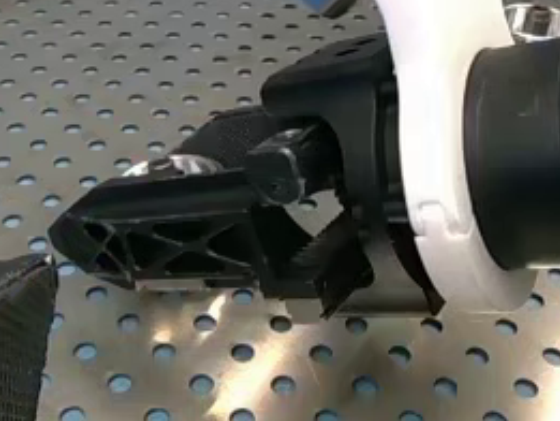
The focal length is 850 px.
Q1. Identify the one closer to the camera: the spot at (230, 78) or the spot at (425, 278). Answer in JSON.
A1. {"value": "spot at (425, 278)"}

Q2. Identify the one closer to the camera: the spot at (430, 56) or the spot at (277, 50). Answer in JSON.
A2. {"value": "spot at (430, 56)"}

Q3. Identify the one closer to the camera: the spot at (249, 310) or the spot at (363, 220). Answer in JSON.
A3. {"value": "spot at (363, 220)"}

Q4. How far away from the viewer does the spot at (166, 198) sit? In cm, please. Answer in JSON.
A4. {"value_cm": 17.5}

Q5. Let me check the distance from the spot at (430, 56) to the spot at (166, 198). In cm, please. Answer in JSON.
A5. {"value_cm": 6.3}

